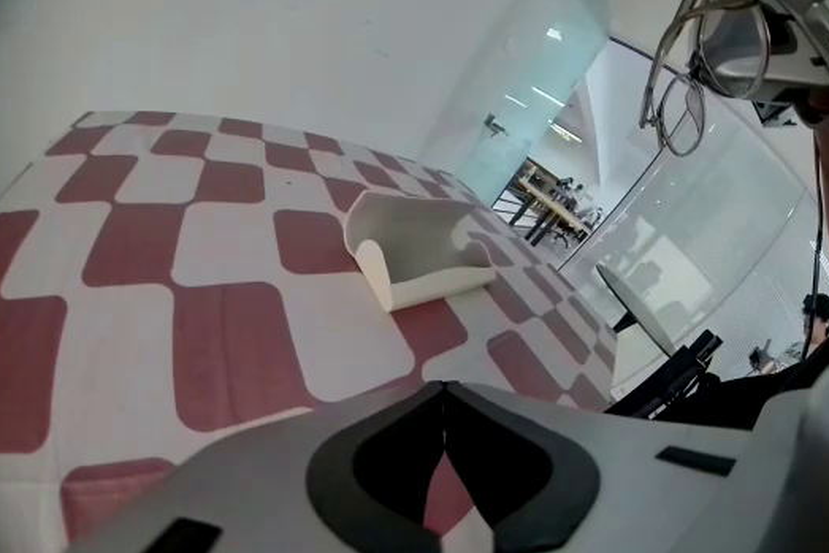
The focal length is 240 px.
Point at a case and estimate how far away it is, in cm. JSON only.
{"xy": [411, 254], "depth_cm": 25.0}
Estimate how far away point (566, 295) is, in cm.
42.9
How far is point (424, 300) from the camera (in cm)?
20.0
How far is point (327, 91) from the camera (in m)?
0.760
